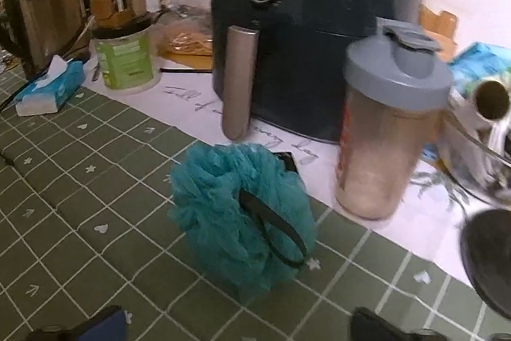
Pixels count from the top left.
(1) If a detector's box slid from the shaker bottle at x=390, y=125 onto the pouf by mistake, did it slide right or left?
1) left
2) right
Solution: 1) left
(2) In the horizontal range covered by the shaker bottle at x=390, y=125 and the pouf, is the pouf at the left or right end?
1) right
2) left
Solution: 2) left
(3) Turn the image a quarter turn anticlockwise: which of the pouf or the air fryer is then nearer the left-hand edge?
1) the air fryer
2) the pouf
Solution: 1) the air fryer
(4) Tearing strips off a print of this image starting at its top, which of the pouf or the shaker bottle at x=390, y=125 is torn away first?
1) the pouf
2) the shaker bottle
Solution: 2) the shaker bottle
